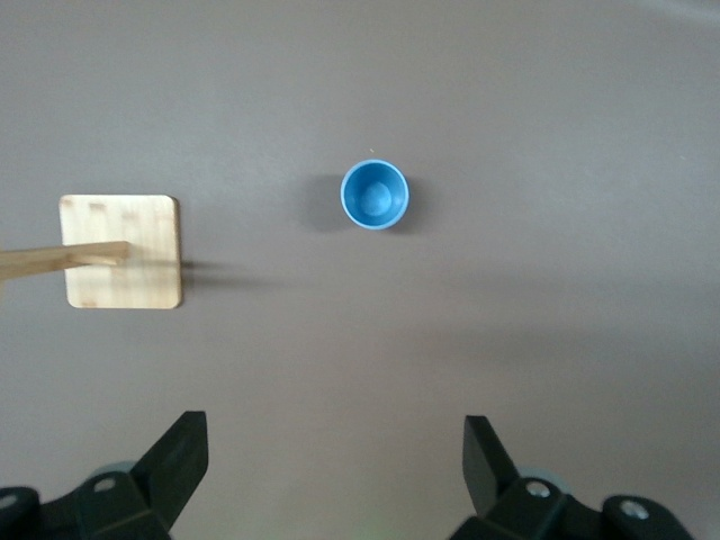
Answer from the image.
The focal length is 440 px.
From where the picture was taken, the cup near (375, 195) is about sixty-one centimetres away.
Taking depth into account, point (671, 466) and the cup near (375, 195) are sixty-one centimetres apart.
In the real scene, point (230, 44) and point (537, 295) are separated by fifty-five centimetres, point to point.
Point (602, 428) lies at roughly sixty-six centimetres from the camera.
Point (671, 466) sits sixty-six centimetres from the camera.
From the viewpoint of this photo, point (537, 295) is sixty-three centimetres away.
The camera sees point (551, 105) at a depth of sixty centimetres.
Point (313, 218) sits sixty-two centimetres from the camera.
